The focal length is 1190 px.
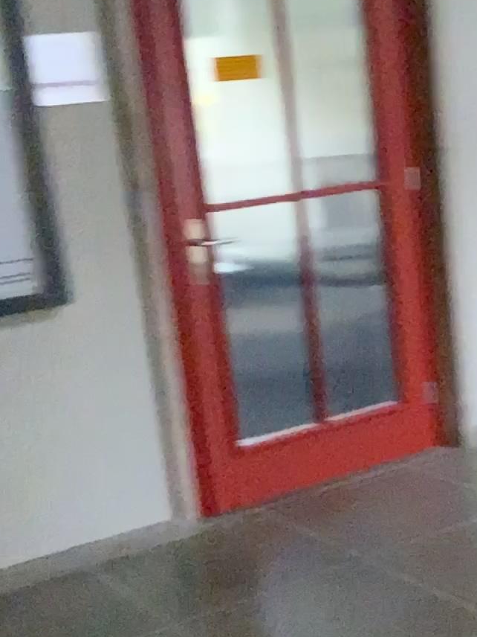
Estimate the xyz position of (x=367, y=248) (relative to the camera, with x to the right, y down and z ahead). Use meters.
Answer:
(0.52, -0.28, 4.77)

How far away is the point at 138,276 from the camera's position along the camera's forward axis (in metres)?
4.13

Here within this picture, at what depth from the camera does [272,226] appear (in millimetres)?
4545

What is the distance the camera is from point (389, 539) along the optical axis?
3.86 m

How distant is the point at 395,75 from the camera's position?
454 centimetres

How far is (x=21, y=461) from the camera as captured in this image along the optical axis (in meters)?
3.92

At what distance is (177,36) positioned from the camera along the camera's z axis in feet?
13.6

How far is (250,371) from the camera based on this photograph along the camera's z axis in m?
4.57

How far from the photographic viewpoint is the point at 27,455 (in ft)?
12.9

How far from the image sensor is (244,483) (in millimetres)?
4439

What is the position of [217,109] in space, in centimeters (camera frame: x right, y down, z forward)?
(-7, -74, 429)

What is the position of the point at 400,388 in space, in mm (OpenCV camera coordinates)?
(656, 282, 4758)
